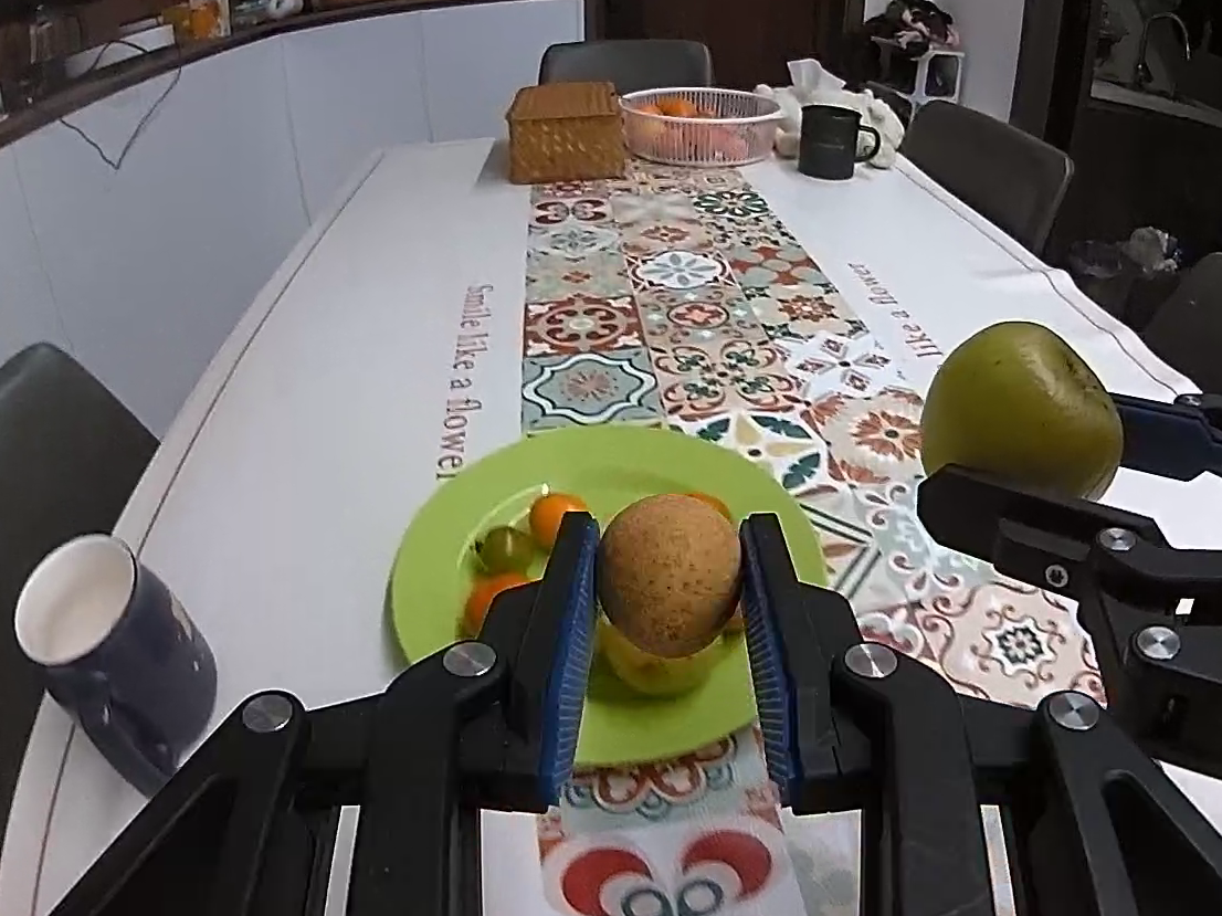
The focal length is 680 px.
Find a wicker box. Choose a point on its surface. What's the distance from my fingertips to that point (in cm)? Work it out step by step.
Where the fingertips would meet: at (667, 538), depth ≈ 13.1 cm
Wicker box: at (562, 126), depth ≈ 85.6 cm
Forward = object depth − fingertip depth = 85.6 − 13.1 = 72.5 cm
Right of the fingertips ≈ -14.0 cm
Down from the fingertips ≈ -34.6 cm
Total distance = √(forward² + right² + down²) = √(72.5² + (-14.0)² + (-34.6)²) = 81.5 cm
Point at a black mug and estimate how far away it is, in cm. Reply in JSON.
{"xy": [832, 130], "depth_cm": 89.6}
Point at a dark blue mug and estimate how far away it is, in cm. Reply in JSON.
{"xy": [126, 664], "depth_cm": 19.7}
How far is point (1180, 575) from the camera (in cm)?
8.3
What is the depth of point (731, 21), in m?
2.217
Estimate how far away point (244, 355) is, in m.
0.528
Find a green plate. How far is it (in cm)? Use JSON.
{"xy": [606, 465], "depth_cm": 40.1}
